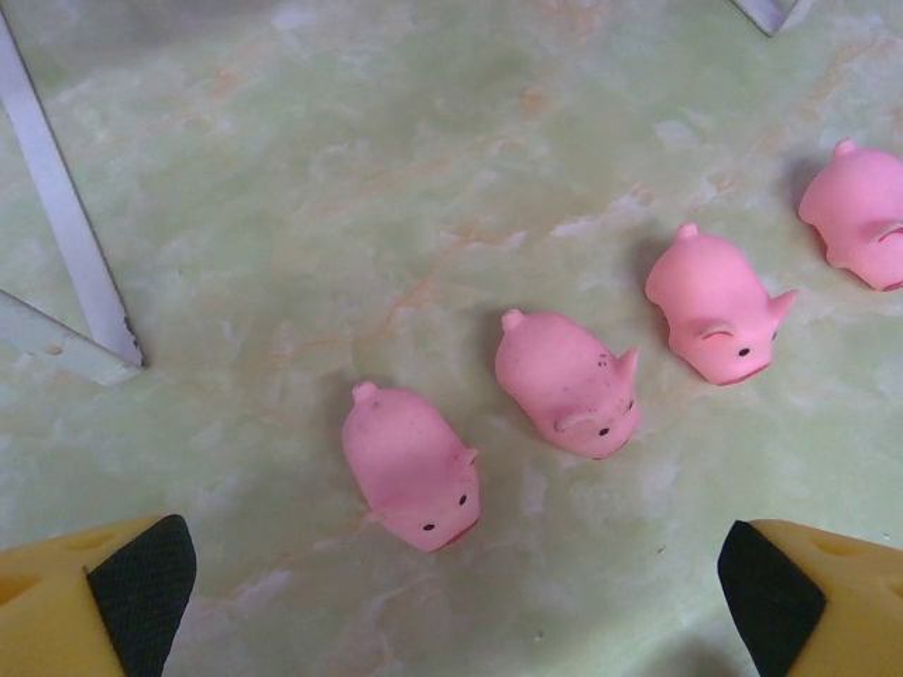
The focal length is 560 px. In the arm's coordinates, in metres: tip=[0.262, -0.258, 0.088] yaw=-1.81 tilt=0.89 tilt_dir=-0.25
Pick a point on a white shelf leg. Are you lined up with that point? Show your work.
White shelf leg: pixel (64, 240)
Where the gripper would land if it went straight down: (455, 526)
Offset right in the image ≈ -0.140 m
Offset up in the image ≈ 0.094 m
Image right, in the arm's axes = (cos(yaw), sin(yaw)) = (cos(-1.81), sin(-1.81)) = (-0.237, -0.972)
Image up, in the arm's axes = (-sin(yaw), cos(yaw)) = (0.972, -0.237)
Move = offset right * image right + offset up * image up = -0.140 * (-0.237, -0.972) + 0.094 * (0.972, -0.237) = (0.125, 0.114) m
Target = tip + move = (0.262, -0.258) + (0.125, 0.114) = (0.387, -0.144) m
Distance to move = sqrt(0.125^2 + 0.114^2) = 0.169 m
Lined up (within 0.02 m)? 0.169 >= 0.02, so no
